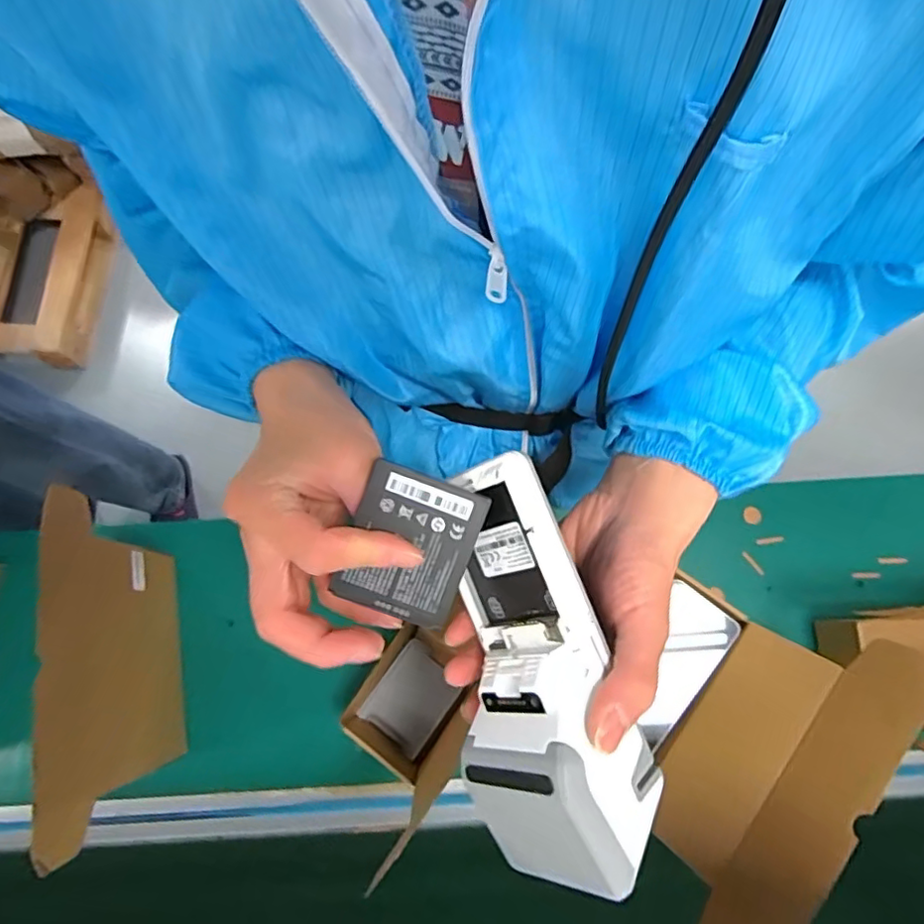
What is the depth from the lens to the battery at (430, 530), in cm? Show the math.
Edge pixels: (433, 479), (384, 613)
Actual size across the view ≈ 7.3 cm
Apparent size = √((433 − 384)² + (613 − 479)²) = 143 px
Focal length ≈ 590 px
Depth = focal length × actual size ÷ apparent size = 590 × 7.3 ÷ 143 = 30.1 cm
